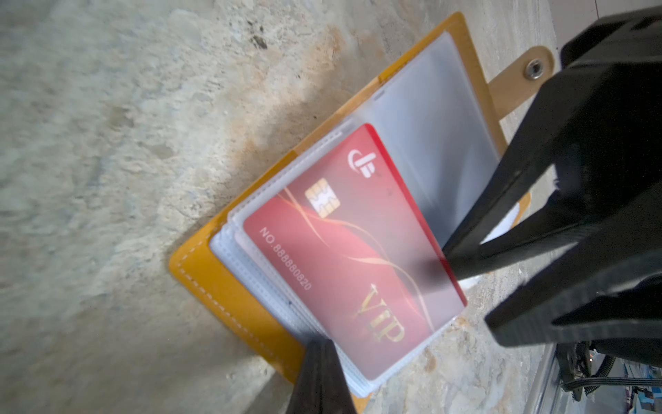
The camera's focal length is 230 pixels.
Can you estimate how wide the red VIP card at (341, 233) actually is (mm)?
53 mm
